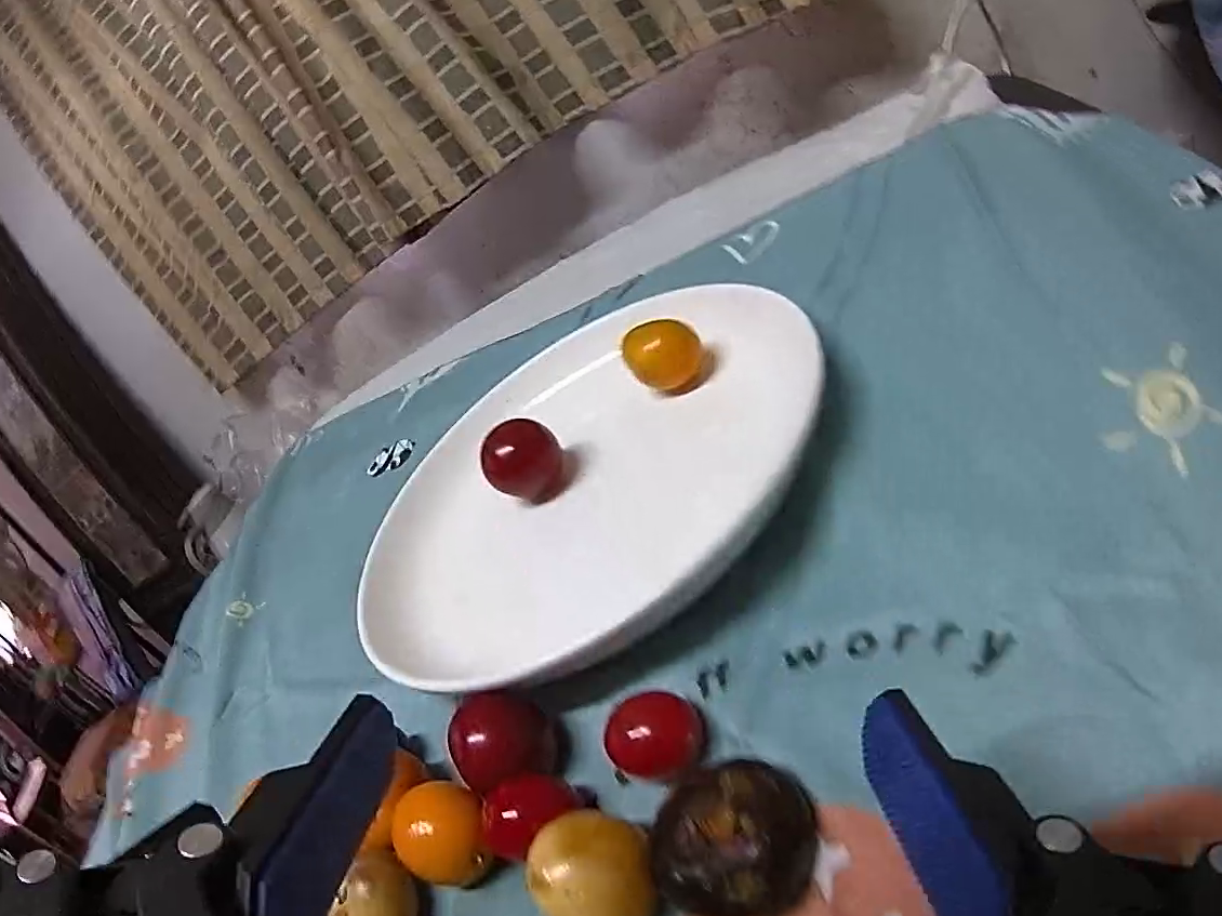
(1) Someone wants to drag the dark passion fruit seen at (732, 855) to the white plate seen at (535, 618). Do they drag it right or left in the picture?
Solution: left
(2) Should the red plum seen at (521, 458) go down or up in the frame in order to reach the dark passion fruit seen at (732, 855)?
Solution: down
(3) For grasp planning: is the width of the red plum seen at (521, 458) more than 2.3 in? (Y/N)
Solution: N.
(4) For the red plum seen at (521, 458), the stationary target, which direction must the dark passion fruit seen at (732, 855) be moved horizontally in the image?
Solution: left
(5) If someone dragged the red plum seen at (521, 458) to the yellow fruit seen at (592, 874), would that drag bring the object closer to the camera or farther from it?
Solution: closer
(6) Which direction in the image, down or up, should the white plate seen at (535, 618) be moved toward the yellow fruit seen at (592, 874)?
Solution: down
